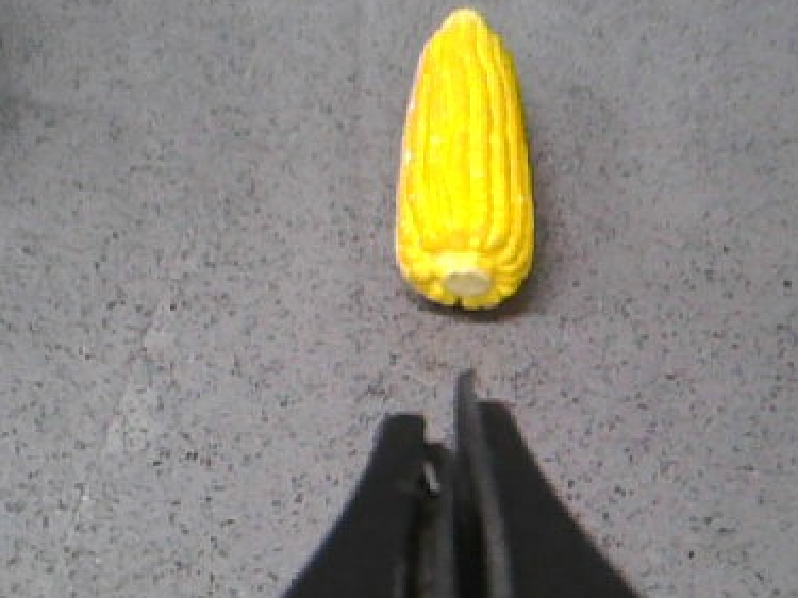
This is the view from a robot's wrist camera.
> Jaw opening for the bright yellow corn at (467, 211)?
5 centimetres.
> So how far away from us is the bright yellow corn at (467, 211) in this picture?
37 centimetres.
